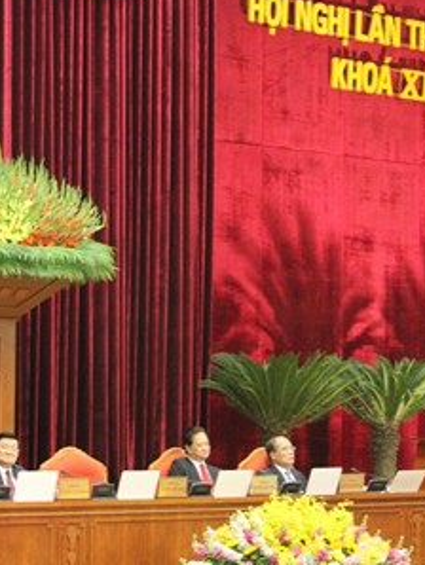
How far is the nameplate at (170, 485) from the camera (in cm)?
982.0
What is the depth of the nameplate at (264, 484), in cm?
1039.8
